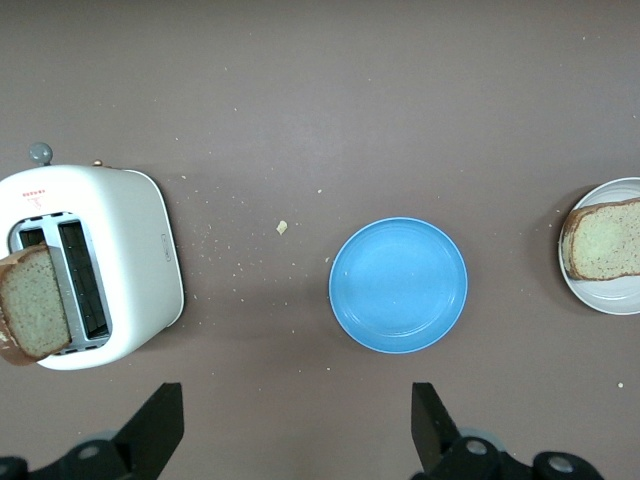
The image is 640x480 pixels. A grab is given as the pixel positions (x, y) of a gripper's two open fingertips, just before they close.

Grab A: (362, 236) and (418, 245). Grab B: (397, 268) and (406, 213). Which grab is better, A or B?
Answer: B

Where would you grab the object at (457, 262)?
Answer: [[407, 275], [426, 218]]

